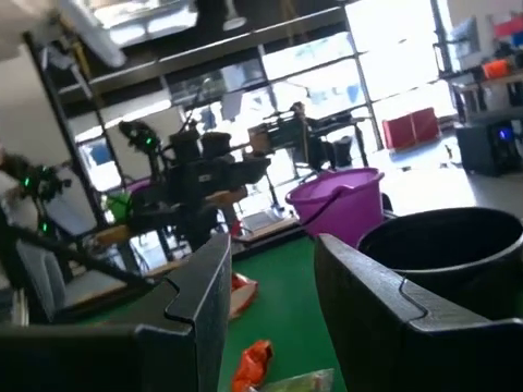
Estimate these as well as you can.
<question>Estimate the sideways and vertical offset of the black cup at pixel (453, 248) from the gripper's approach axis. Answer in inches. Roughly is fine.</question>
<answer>8 inches right and 5 inches down.</answer>
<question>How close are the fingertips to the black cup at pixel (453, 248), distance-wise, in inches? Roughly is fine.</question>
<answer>14 inches.</answer>
